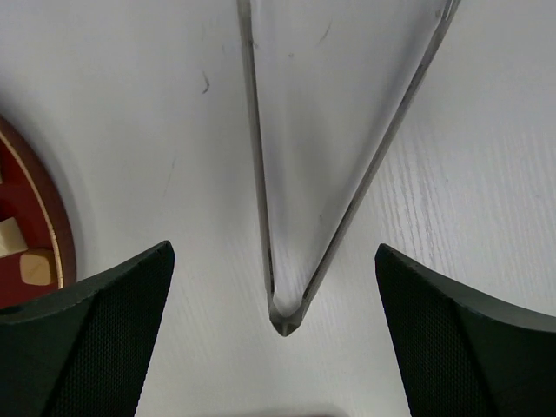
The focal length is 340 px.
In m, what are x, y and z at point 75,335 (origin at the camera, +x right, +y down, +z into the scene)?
(-0.048, 0.030, 0.079)

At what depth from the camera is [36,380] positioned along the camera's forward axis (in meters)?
0.07

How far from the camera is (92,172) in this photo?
0.25 meters

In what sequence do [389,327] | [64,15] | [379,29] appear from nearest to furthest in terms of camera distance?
[389,327]
[379,29]
[64,15]

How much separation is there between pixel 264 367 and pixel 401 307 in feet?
0.57

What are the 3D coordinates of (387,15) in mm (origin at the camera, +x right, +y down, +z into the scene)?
(67, -119, 208)

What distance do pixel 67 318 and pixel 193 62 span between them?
7.63 inches

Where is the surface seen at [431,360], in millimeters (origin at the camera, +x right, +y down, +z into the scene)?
(44, 44, 97)

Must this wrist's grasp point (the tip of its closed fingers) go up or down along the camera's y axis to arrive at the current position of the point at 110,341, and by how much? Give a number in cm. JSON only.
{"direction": "down", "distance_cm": 2.0}

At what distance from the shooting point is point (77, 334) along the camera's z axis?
0.08 meters

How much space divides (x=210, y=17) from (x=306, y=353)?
0.802 feet

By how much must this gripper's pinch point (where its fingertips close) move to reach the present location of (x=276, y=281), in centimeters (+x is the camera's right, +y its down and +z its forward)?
(0.1, 3.6, 9.8)

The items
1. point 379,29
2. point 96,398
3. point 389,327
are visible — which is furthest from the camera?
point 379,29

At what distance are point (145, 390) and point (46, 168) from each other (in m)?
0.19

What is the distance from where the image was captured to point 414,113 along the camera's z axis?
0.709 ft

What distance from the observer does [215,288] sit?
0.25 meters

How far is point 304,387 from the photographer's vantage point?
26.0 centimetres

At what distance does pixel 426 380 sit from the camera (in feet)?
0.33

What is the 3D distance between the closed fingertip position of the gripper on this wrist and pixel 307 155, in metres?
0.10

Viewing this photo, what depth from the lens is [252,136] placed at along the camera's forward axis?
23.1 cm

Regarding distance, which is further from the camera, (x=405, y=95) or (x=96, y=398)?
(x=405, y=95)

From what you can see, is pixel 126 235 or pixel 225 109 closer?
pixel 225 109

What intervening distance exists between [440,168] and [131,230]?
22.2 centimetres

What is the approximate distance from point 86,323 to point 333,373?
0.22 m

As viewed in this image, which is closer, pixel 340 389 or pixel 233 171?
pixel 233 171

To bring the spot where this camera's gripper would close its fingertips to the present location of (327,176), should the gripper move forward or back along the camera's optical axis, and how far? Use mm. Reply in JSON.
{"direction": "forward", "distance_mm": 80}

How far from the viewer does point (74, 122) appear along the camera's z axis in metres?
0.24
